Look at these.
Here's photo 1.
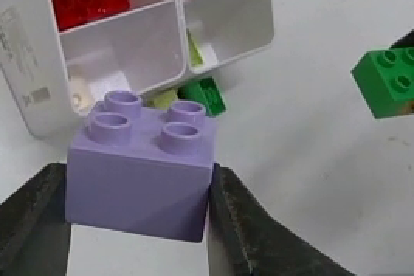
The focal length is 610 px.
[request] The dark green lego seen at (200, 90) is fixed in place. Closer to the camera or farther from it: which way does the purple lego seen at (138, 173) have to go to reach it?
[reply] Farther.
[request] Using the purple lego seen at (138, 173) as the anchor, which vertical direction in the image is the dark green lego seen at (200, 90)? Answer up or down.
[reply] Up.
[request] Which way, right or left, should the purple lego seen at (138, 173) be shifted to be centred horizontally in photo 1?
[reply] Right.
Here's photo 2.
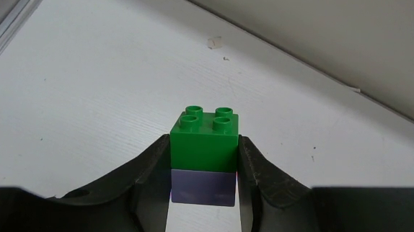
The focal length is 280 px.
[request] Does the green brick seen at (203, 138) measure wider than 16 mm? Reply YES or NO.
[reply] YES.
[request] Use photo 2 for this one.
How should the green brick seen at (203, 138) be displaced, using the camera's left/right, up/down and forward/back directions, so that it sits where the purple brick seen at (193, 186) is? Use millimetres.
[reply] Left by 6 mm, then down by 24 mm, then forward by 8 mm.
